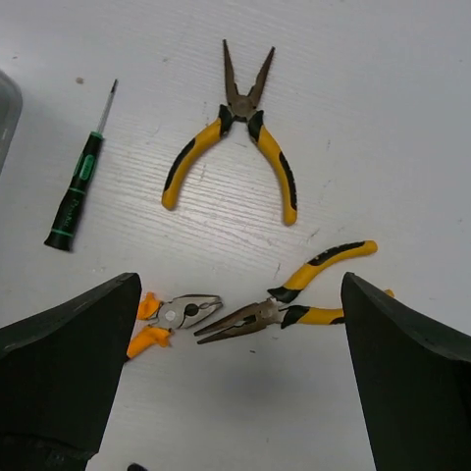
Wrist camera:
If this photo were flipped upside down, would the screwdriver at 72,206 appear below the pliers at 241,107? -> no
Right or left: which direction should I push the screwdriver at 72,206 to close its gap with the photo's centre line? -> right
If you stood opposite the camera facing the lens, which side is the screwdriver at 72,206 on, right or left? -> right
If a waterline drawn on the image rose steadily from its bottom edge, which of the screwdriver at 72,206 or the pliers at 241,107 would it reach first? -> the screwdriver
